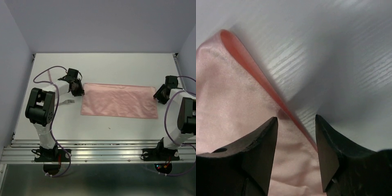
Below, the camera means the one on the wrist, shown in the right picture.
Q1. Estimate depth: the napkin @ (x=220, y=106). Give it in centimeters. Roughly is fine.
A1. roughly 17 cm

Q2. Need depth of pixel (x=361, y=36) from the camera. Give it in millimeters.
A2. roughly 114 mm

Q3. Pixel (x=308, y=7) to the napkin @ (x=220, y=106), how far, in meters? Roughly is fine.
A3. roughly 0.13 m

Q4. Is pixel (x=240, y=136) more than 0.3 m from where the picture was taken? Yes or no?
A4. no

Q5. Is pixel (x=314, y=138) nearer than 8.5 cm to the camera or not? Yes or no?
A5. no

